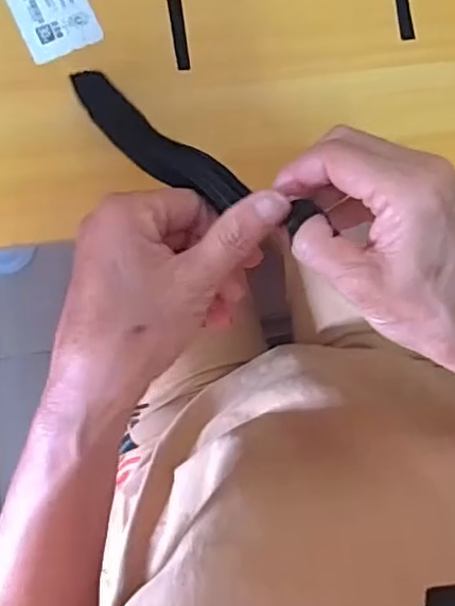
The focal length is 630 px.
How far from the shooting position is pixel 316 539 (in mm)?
259

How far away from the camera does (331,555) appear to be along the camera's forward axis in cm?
24.9

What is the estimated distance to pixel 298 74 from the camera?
1.420ft

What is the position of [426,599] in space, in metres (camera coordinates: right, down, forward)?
(0.069, 0.099, 0.222)

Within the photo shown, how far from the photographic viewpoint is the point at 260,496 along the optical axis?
29.9 centimetres

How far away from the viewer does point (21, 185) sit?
1.421 ft

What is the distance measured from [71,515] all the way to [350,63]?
13.27 inches

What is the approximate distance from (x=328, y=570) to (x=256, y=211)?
139 millimetres

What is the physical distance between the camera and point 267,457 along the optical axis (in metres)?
0.334

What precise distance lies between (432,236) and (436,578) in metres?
0.121

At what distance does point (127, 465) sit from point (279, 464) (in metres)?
0.201

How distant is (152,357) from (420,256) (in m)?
0.111

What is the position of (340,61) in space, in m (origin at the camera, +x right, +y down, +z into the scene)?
(0.083, -0.177, 0.433)

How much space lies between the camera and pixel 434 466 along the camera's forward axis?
0.939 feet

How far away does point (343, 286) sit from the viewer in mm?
250

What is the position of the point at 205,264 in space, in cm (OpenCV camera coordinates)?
(-0.8, -1.7, 26.0)

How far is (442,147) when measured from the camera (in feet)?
1.468
